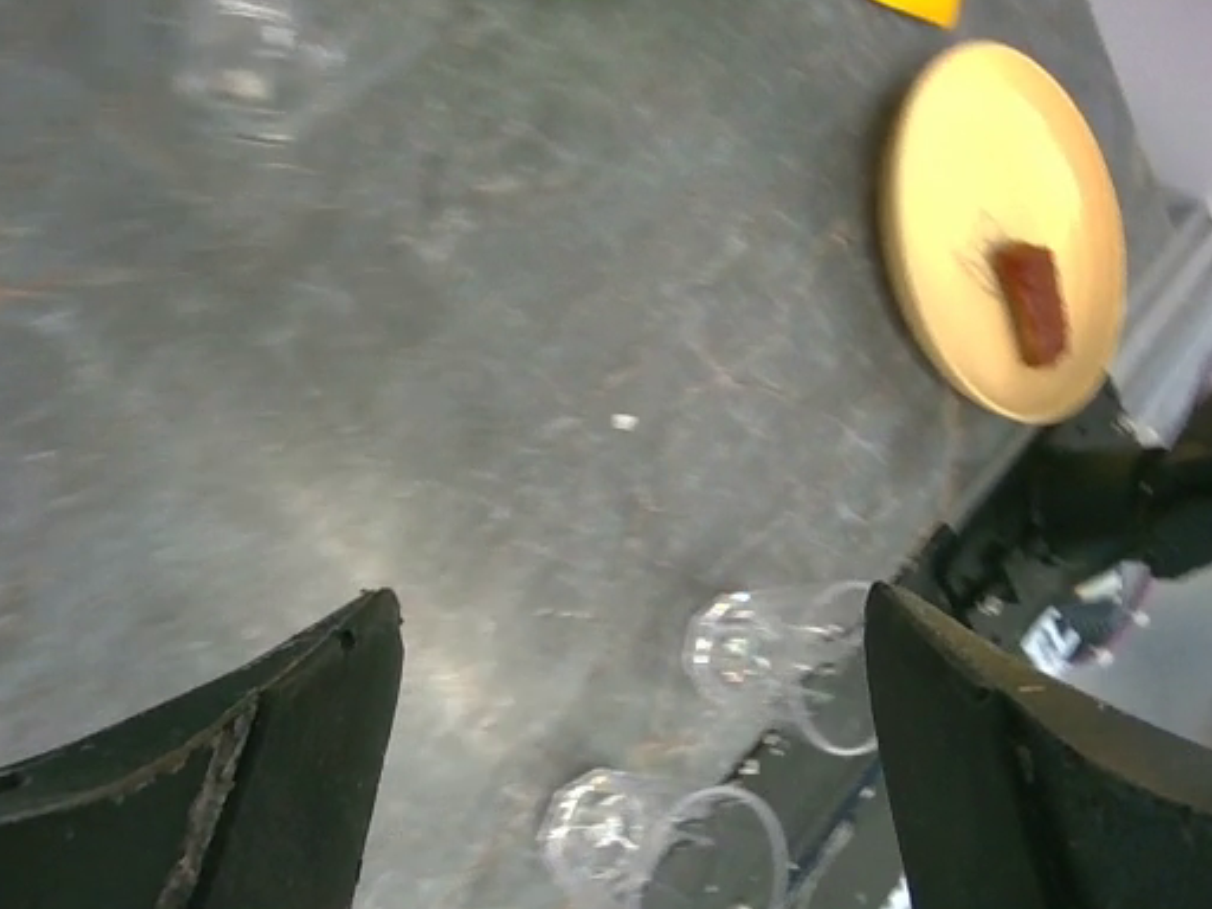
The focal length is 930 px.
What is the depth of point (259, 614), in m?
0.292
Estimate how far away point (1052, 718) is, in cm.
9.1
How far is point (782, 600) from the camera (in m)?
0.418
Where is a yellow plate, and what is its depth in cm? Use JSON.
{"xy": [995, 157], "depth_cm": 51.4}
